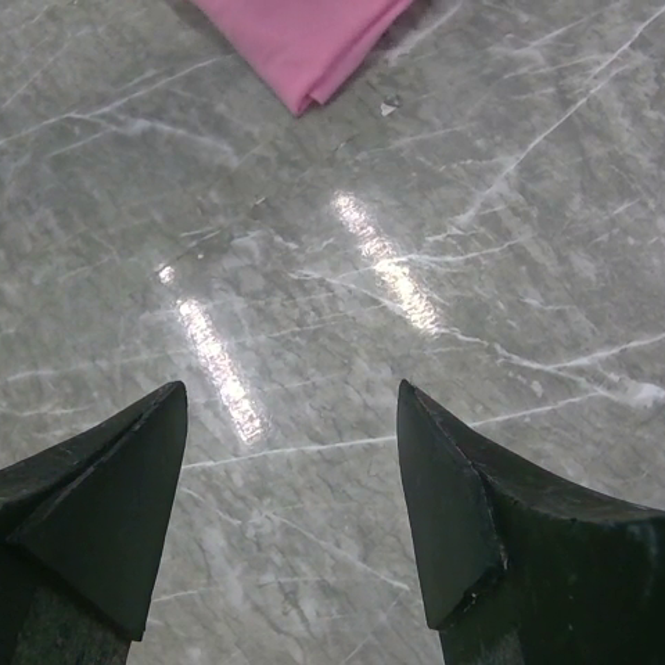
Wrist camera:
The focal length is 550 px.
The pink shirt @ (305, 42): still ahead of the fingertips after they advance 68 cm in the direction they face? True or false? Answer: False.
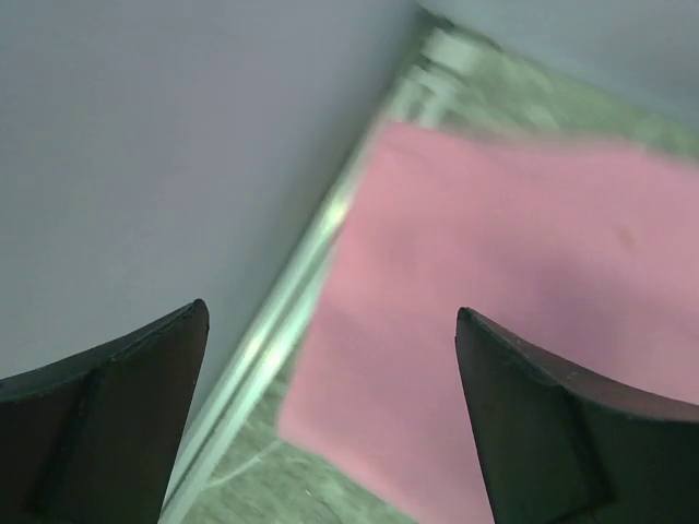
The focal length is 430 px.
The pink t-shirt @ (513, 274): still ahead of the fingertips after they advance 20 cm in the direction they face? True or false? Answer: False.
